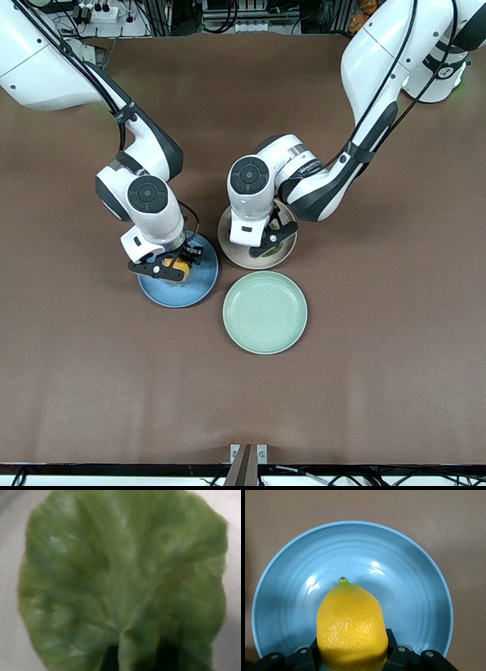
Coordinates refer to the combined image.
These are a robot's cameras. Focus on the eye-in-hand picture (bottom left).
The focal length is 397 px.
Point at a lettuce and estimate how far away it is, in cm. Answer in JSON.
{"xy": [124, 580], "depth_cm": 12.9}
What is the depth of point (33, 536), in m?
0.139
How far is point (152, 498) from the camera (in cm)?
13.4
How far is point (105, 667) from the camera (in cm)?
13.9
